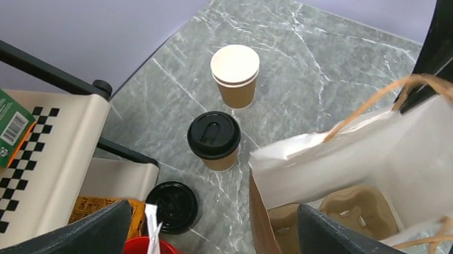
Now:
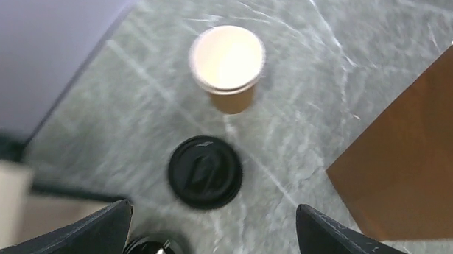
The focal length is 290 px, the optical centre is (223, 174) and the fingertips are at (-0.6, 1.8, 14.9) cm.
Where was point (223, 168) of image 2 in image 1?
[227, 130]
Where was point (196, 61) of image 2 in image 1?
[213, 65]
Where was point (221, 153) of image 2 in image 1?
[227, 121]
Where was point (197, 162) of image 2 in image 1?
[210, 125]
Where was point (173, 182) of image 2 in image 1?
[191, 136]
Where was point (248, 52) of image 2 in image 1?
[249, 60]
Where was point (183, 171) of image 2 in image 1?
[199, 130]
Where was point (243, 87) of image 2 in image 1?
[244, 82]
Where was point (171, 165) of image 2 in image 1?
[191, 127]
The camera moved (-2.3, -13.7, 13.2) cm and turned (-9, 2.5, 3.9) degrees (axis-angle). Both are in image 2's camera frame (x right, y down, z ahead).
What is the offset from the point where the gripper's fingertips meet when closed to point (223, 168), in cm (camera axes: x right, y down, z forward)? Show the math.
Same point in image 1: (227, 130)
Lens distortion: small
With the camera's turn undone = (227, 130) rotated by (9, -2.5, -3.9) degrees = (210, 82)
Shift in y = 82 - 168 = -86 px
Pixels from centre = 82 - 174 = -92 px
Depth = (focal length * move down - pixels from centre * move ahead) / shift = (290 * (-13.7) - (-92) * 13.2) / (-86) = (-3973 - (-1214.4)) / (-86) = -2758.6 / (-86) = 32.1 cm
Right of the camera = (x - centre x) * depth / focal length = (223 - 223) * 32.1 / 290 = 0.0 cm
Down from the camera = (y - centre y) * depth / focal length = (168 - 174) * 32.1 / 290 = -0.7 cm
Offset = (right, down, depth) - fingertips = (0.0, -0.7, 32.1) - (-0.6, 1.8, 14.9) = (0.6, -2.5, 17.2) cm
Between the fingers? no
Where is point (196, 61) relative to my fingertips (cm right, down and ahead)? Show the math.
Same point in image 1: (213, 65)
Lens distortion: small
With the camera's turn undone = (213, 65) rotated by (9, -2.5, -3.9) degrees = (189, 10)
Shift in y = 10 - 61 = -51 px
Pixels from centre = 10 - 174 = -164 px
Depth = (focal length * move down - pixels from centre * move ahead) / shift = (290 * (-13.7) - (-164) * 13.2) / (-51) = (-3973 - (-2164.8)) / (-51) = -1808.2 / (-51) = 35.5 cm
Right of the camera ~ -3.4 cm
Down from the camera ~ -14.0 cm
Offset = (right, down, depth) - fingertips = (-3.4, -14.0, 35.5) - (-0.6, 1.8, 14.9) = (-2.8, -15.8, 20.6) cm
Between the fingers? no
